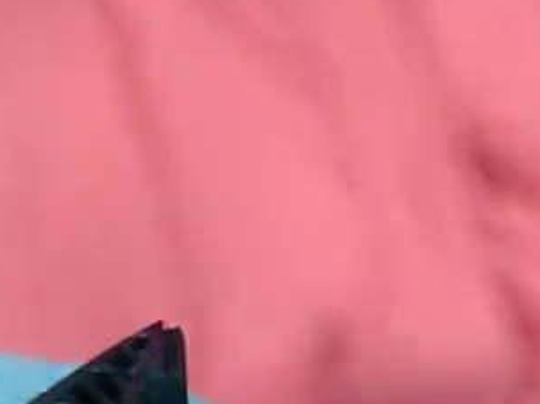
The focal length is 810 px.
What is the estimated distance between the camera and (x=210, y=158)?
0.543 ft

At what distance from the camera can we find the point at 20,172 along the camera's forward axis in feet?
0.58

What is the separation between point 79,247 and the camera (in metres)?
0.18

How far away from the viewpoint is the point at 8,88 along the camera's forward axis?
17.0 cm

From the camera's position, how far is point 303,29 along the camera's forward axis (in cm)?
16.0

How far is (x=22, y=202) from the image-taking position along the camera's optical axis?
0.592 ft

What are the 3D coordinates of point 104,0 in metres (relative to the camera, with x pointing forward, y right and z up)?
(0.161, -0.033, 0.040)

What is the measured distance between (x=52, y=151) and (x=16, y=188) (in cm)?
1.3

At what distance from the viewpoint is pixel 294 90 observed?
0.16m

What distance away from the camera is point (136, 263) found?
179mm

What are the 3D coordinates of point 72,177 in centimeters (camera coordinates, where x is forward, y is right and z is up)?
(17.6, -4.3, 0.5)

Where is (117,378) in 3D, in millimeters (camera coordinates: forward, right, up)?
(115, -22, -25)

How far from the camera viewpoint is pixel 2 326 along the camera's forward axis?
0.19 m

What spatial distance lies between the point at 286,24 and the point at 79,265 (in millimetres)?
72
